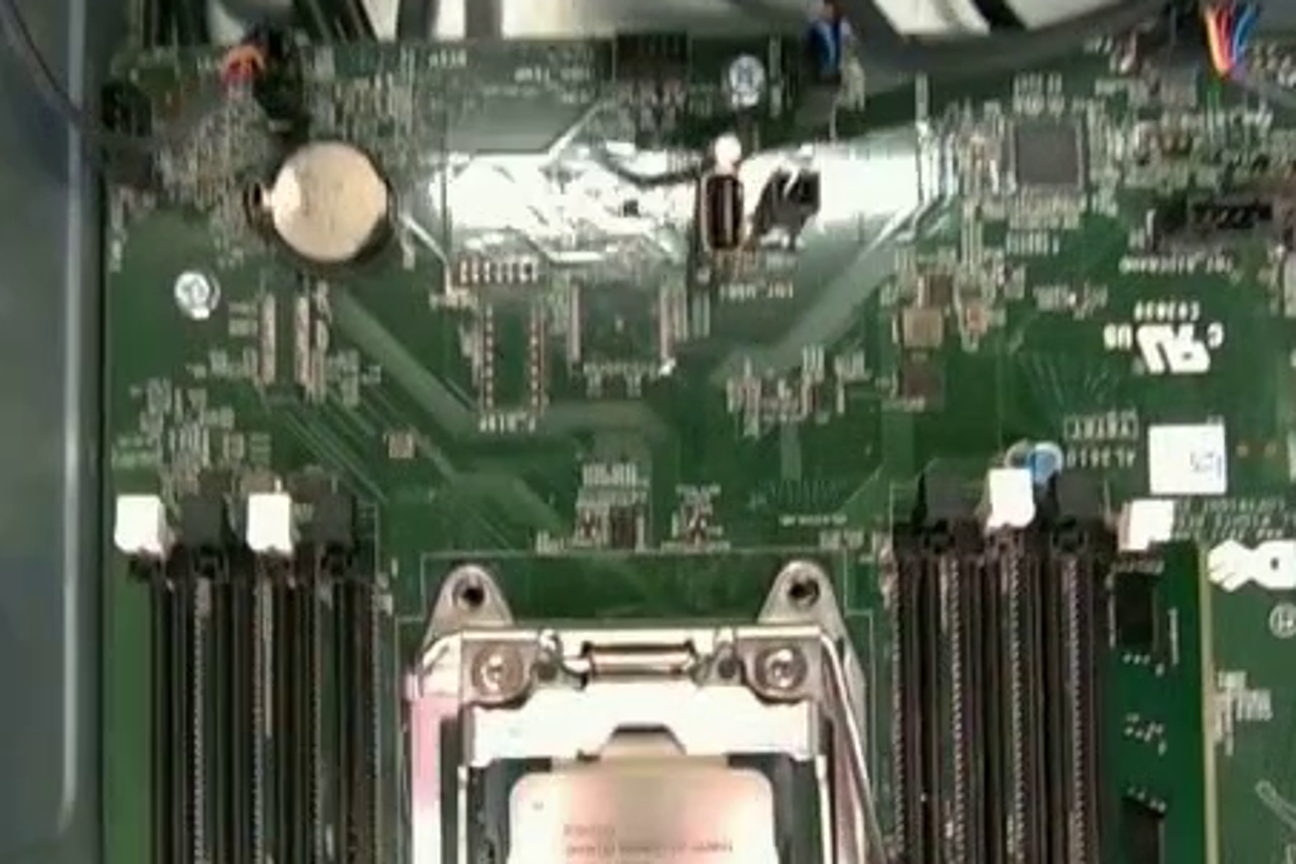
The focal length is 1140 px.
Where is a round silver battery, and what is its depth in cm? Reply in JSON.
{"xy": [330, 198], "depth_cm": 18.9}
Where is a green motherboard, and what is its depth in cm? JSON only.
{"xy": [802, 390], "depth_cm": 19.3}
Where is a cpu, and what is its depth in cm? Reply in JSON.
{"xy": [645, 862], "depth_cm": 18.1}
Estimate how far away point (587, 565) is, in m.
0.192
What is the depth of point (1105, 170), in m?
0.194
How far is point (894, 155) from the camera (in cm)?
19.4
